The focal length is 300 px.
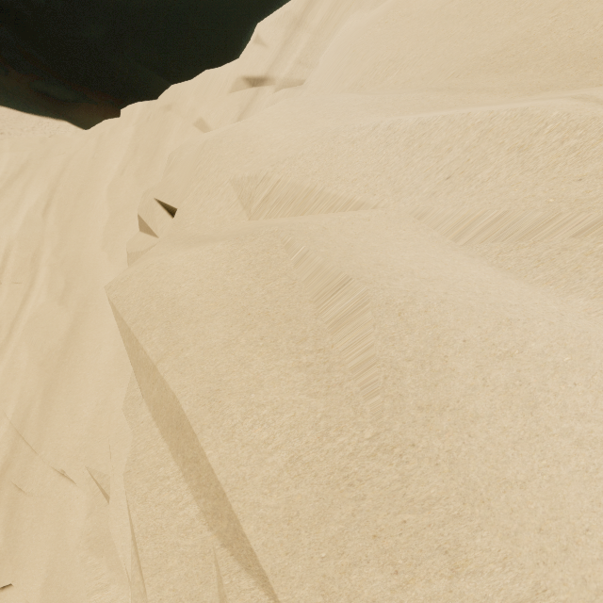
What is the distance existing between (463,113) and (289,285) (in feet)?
4.75

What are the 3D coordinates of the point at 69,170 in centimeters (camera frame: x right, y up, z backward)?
(-801, 453, -1040)

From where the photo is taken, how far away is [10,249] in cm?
889

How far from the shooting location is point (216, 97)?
8359 mm

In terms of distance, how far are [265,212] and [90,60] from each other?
38.2 m

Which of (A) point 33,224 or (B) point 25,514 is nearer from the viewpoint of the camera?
(B) point 25,514

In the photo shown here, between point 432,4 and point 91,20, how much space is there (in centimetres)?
3675

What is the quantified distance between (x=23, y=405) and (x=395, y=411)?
8.31 meters

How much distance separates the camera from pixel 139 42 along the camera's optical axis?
2759cm

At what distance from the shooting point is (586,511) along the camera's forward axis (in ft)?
2.78

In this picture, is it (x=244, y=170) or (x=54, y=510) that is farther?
(x=54, y=510)

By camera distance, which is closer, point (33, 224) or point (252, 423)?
point (252, 423)

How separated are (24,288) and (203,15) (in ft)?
107

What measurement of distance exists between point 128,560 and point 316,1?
31.5ft

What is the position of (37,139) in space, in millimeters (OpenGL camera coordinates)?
(-11067, 6766, -12625)

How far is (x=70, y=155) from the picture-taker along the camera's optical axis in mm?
10852

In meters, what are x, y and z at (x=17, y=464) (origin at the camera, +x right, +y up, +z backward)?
(-5.69, -3.27, -6.04)

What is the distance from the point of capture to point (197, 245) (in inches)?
85.4

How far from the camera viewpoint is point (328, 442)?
107 centimetres

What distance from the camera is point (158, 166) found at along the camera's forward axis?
9.49 metres

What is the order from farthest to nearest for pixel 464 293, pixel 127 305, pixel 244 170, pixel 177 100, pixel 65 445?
1. pixel 177 100
2. pixel 65 445
3. pixel 244 170
4. pixel 127 305
5. pixel 464 293

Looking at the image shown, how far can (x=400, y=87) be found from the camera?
10.9 feet

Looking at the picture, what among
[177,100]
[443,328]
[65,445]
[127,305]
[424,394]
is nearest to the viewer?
[424,394]
